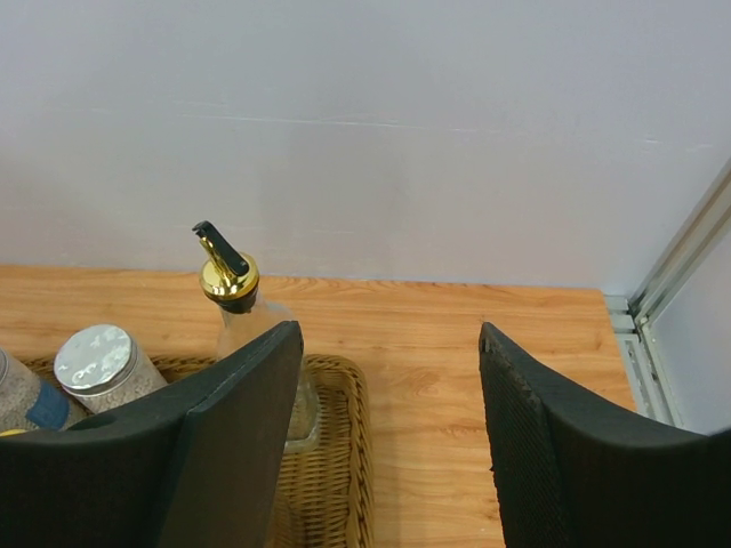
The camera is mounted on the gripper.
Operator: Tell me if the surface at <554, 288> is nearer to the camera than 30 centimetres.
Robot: No
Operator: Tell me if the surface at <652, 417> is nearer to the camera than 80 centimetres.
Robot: Yes
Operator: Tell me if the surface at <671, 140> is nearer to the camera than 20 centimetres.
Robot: No
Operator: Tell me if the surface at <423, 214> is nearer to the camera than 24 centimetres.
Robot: No
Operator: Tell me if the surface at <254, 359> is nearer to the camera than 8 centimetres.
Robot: No
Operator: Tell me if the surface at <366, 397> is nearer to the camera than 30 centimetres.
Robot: No
